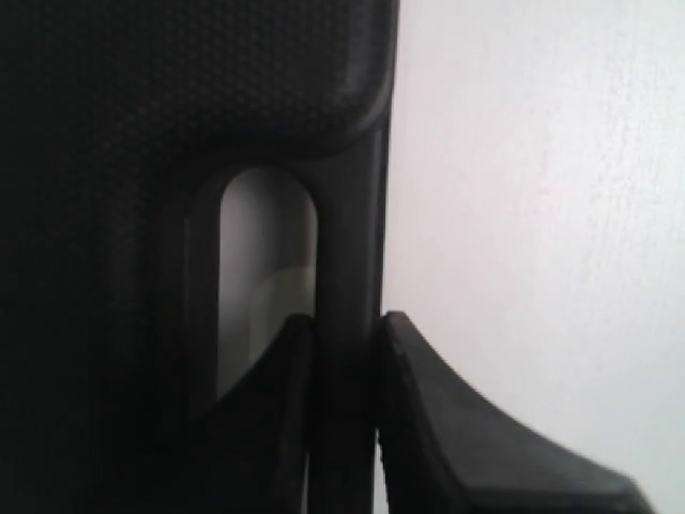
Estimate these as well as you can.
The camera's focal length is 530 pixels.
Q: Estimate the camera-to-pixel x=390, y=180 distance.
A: 13.2 cm
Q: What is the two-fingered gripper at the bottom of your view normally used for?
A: It is used for grasping and holding objects.
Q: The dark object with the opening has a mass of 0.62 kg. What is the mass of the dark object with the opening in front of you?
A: The dark object has a mass of 0.62 kg.
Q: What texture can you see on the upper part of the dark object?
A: Small bumps or dots
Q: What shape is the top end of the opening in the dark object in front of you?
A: Rounded, like an arch
